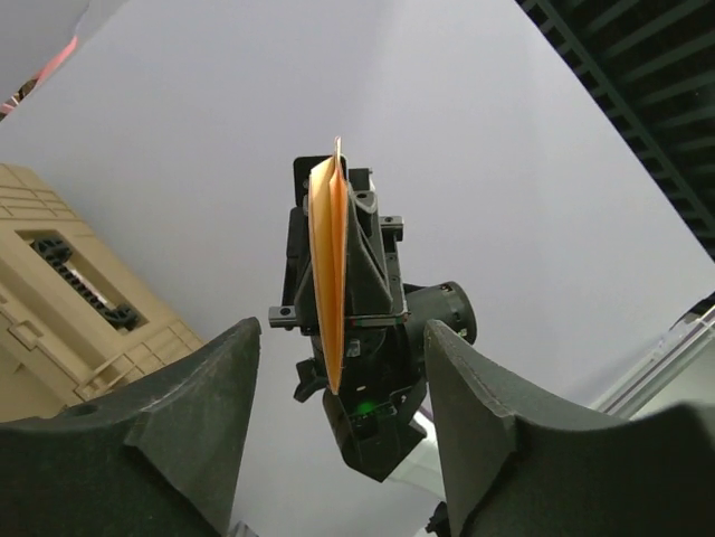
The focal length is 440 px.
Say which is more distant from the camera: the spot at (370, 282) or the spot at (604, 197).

the spot at (604, 197)

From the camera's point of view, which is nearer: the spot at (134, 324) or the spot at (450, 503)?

the spot at (450, 503)

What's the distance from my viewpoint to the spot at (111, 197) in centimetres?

70.0 cm

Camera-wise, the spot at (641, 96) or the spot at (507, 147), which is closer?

the spot at (507, 147)

